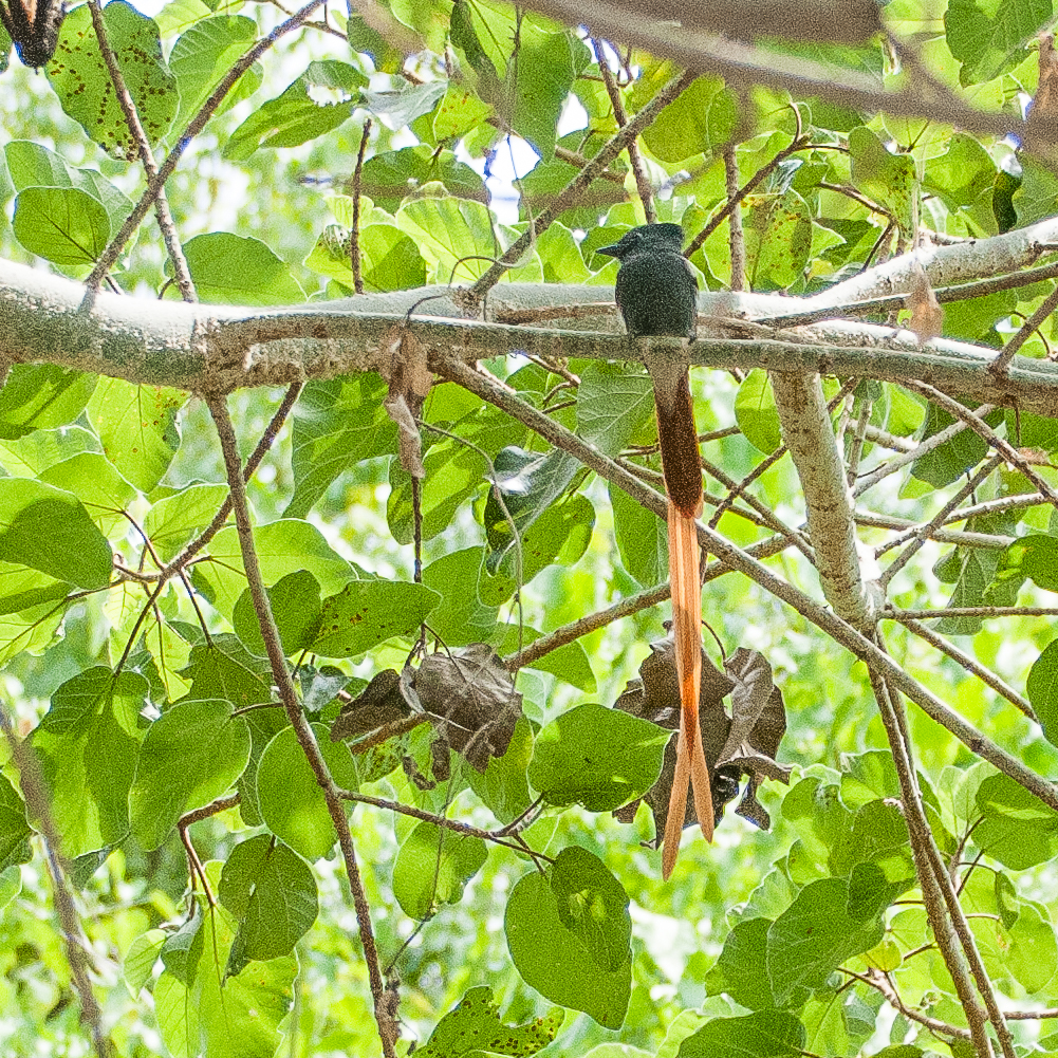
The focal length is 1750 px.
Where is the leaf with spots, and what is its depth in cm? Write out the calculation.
Position in the image: (370, 616)
Endpoints: (309, 647), (434, 592)
Size in the image = √((434 - 309)² + (647 - 592)²) = 137 px
True size ≈ 7.5 cm
Depth = focal length × true size / size in the image = 1750 × 7.5 / 137 = 95.8 cm
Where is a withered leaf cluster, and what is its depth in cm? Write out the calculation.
Position in the image: (720, 730)
Endpoints: (669, 637), (758, 826)
Size in the image = √((758 - 669)² + (826 - 637)²) = 209 px
True size ≈ 12.6 cm
Depth = focal length × true size / size in the image = 1750 × 12.6 / 209 = 105.5 cm
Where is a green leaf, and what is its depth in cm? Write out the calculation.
Position in the image: (92, 757)
Endpoints: (81, 854), (100, 666)
Size in the image = √((100 - 81)² + (854 - 666)²) = 189 px
True size ≈ 10.7 cm
Depth = focal length × true size / size in the image = 1750 × 10.7 / 189 = 99.1 cm
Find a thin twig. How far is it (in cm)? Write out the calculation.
Position in the image: (302, 725)
Endpoints: (212, 396), (392, 1053)
Size in the image = √((392 - 212)² + (1053 - 396)²) = 681 px
True size ≈ 34.7 cm
Depth = focal length × true size / size in the image = 1750 × 34.7 / 681 = 89.2 cm
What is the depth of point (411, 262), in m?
1.119
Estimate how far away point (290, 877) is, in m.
0.986
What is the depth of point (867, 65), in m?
0.998
